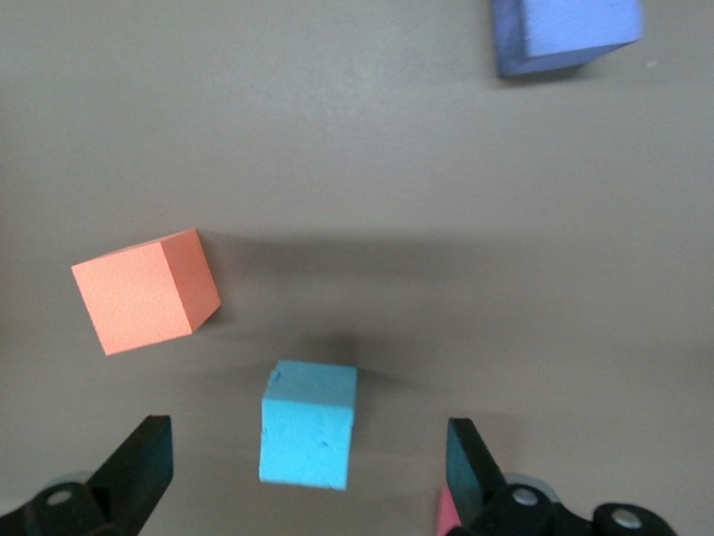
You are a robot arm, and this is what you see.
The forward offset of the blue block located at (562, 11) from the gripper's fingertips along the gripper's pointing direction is 10 cm.
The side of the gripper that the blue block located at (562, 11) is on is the right.
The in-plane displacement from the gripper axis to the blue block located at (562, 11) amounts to 13 cm to the right and 18 cm up.
